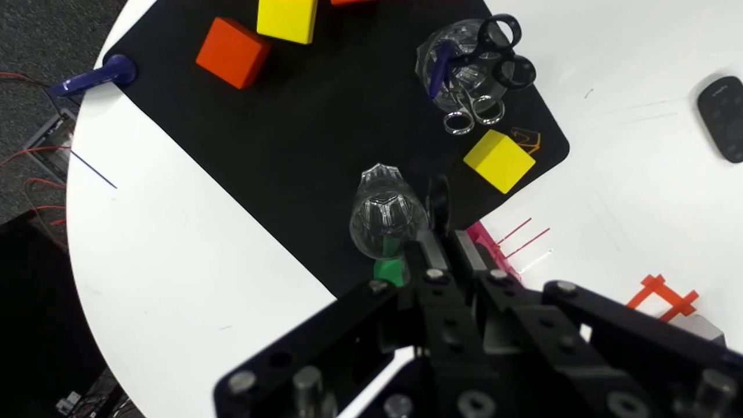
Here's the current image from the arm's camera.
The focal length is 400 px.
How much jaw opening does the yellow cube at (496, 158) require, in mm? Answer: Approx. 64 mm
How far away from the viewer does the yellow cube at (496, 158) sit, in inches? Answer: Approx. 17.4 in
